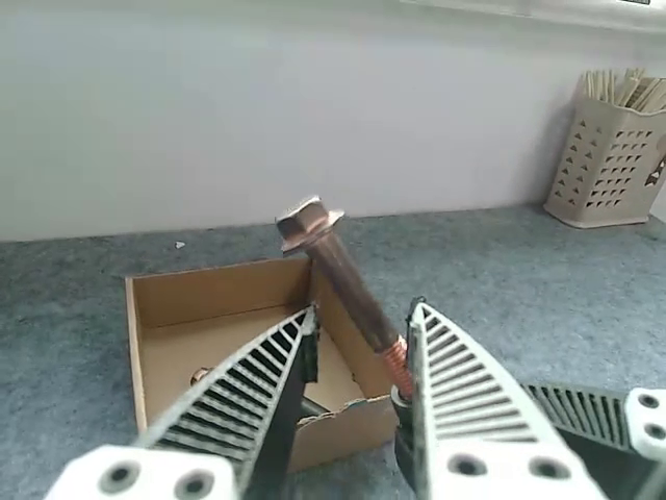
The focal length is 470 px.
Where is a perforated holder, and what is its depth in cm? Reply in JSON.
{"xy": [609, 179], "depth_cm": 61.7}
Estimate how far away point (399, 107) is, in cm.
52.8
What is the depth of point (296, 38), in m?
0.449
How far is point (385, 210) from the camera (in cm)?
59.8
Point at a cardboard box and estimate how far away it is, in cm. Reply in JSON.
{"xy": [190, 318], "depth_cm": 37.9}
